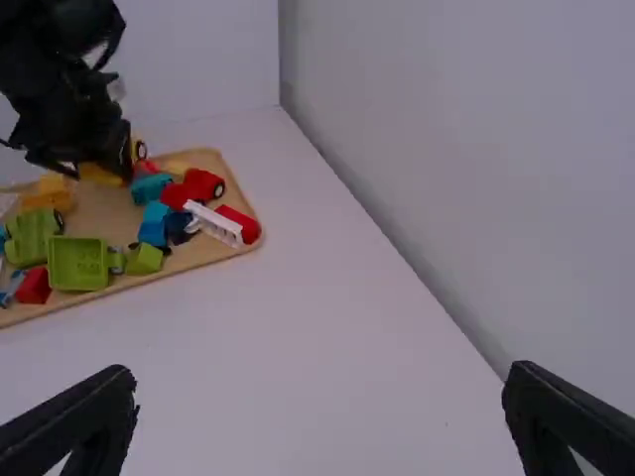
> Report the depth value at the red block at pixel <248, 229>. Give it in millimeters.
531 millimeters.
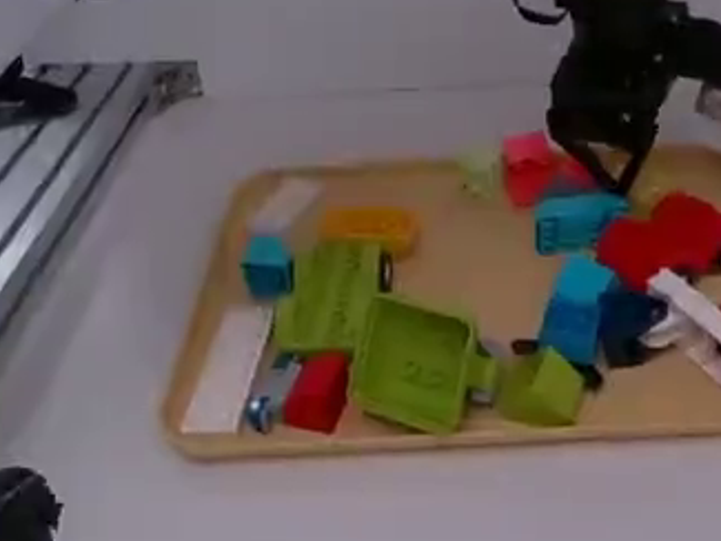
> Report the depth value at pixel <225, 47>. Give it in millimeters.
790 millimeters.
